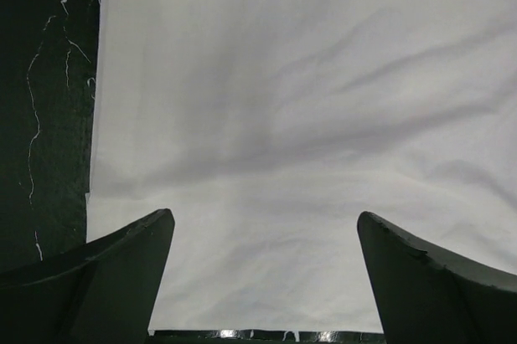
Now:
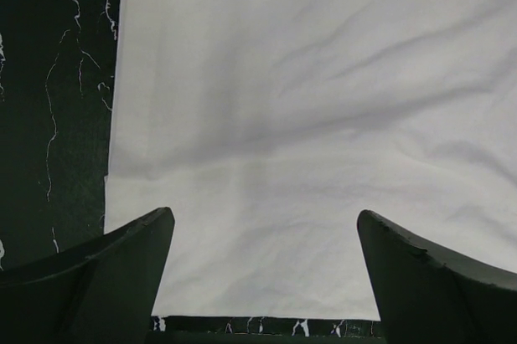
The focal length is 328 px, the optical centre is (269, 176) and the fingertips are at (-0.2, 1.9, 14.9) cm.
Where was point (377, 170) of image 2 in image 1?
[375, 189]
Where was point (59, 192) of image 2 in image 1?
[42, 195]
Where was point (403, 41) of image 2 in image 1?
[410, 55]
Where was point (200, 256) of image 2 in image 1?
[188, 271]
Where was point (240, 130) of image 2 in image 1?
[234, 146]
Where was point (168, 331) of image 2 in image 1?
[157, 335]
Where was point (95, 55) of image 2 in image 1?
[85, 47]
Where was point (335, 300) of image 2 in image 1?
[325, 313]
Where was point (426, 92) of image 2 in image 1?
[430, 110]
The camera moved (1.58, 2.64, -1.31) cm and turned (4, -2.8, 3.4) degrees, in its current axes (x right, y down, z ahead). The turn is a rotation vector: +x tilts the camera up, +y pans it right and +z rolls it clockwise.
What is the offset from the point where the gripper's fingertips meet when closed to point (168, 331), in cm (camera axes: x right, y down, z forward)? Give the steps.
In image 1: (157, 335)
Lens distortion: small
Corrected for the turn = (157, 335) rotated by (-4, 2.8, -3.4) degrees = (181, 368)
Shift in y = 368 − 331 = 37 px
Pixels from centre = 368 − 176 = 192 px
Depth = (focal length × move down − pixels from centre × move ahead) ÷ shift = (328 × 2.64 − 192 × (-1.31)) ÷ 37 = (865.92 − (-251.52)) ÷ 37 = 1117.44 ÷ 37 = 30.2 cm
Right of the camera ≈ -9.4 cm
Down from the camera ≈ 14.5 cm
Offset = (right, down, depth) − fingertips = (-9.4, 14.5, 30.2) − (-0.2, 1.9, 14.9) = (-9.2, 12.6, 15.3) cm
If I closed now, would that point be between the fingertips? no
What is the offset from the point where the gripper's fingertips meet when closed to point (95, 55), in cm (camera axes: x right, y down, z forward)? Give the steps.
In image 1: (85, 47)
Lens distortion: small
Corrected for the turn = (85, 47) rotated by (-4, 2.8, -3.4) degrees = (103, 86)
Shift in y = 86 − 55 = 31 px
Pixels from centre = 86 − 176 = -90 px
Depth = (focal length × move down − pixels from centre × move ahead) ÷ shift = (328 × 2.64 − (-90) × (-1.31)) ÷ 31 = (865.92 − 117.9) ÷ 31 = 748.02 ÷ 31 = 24.1 cm
Right of the camera ≈ -12.9 cm
Down from the camera ≈ -9.0 cm
Offset = (right, down, depth) − fingertips = (-12.9, -9.0, 24.1) − (-0.2, 1.9, 14.9) = (-12.7, -10.9, 9.2) cm
If I closed now, would that point be between the fingertips? no
